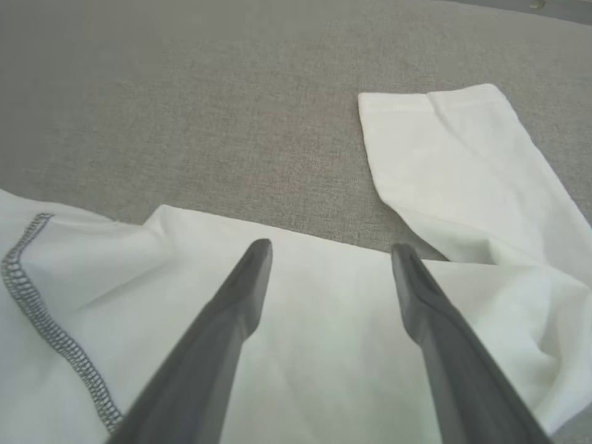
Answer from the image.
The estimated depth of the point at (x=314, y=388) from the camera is 0.131 metres.
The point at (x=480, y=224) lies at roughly 0.154 metres from the camera.
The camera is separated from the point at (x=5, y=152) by 0.189 metres.
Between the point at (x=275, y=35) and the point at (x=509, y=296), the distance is 0.230 metres.
